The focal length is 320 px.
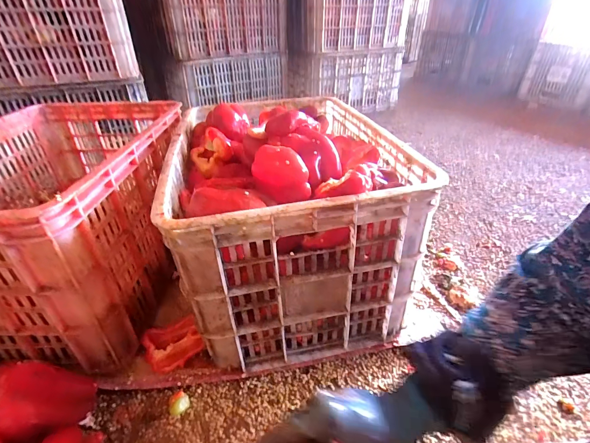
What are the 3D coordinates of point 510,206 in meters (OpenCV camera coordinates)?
(0.609, -0.042, 0.901)

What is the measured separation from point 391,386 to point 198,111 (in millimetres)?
683

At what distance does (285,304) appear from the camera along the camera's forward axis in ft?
1.461

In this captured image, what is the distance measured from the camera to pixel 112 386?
1.560 feet

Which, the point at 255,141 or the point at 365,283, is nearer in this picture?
the point at 365,283

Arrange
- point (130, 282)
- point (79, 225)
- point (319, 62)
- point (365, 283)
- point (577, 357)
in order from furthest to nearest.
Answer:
point (319, 62), point (130, 282), point (365, 283), point (79, 225), point (577, 357)

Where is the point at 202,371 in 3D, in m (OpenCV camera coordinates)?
(-0.144, 0.233, 0.496)

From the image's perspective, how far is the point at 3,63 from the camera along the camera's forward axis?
0.876 metres

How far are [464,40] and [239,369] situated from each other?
2.526 meters

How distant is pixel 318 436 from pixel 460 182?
3.140 feet

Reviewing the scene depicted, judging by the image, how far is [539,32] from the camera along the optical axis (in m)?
1.886

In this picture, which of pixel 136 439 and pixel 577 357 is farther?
pixel 136 439

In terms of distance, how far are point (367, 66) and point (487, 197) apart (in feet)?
3.290

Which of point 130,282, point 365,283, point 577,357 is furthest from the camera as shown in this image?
point 130,282

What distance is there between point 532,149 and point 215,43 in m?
1.358

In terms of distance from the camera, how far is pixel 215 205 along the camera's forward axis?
15.17 inches

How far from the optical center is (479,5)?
2.036 m

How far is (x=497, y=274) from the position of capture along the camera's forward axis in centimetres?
67.6

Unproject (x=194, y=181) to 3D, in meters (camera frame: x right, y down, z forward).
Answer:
(-0.175, -0.070, 0.554)

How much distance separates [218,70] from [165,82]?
0.324m

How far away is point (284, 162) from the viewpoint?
397 millimetres

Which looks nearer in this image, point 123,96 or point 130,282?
point 130,282

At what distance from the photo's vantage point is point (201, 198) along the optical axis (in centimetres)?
39.6
